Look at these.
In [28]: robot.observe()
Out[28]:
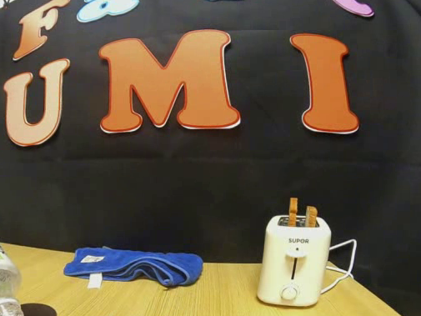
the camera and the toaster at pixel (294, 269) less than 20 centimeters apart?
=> no
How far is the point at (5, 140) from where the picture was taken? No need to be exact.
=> 66 centimeters
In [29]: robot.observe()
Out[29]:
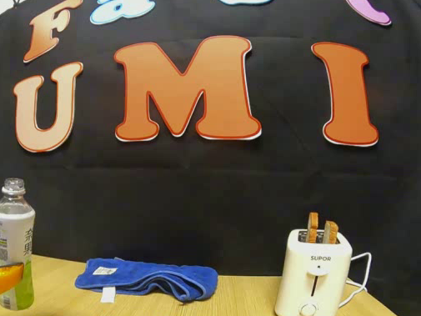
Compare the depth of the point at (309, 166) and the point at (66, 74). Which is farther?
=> the point at (66, 74)
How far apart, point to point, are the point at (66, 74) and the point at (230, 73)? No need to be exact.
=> 44 centimeters
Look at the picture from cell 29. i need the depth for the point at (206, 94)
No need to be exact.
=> 58 centimeters
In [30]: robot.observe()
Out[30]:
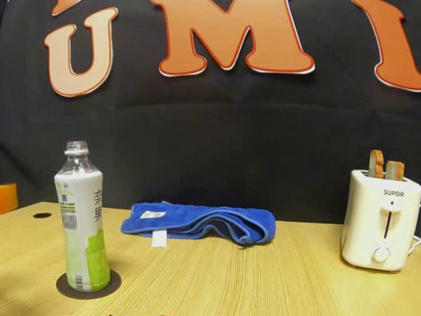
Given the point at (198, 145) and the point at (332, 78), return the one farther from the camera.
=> the point at (198, 145)
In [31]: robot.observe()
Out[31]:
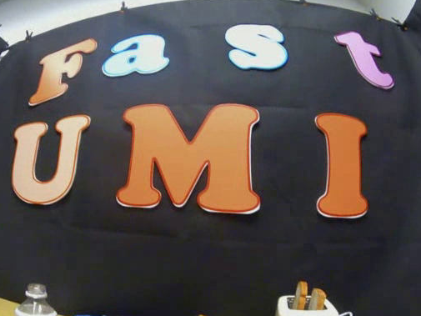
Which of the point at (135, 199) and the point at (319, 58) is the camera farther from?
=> the point at (319, 58)
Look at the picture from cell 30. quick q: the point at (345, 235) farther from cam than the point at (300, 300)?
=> yes
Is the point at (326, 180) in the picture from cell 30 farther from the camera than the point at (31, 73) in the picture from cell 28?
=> no
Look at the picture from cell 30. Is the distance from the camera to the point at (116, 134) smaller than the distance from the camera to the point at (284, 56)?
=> no
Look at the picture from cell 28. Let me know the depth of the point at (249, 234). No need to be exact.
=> 57 centimeters
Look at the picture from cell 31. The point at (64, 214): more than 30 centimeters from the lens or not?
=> yes
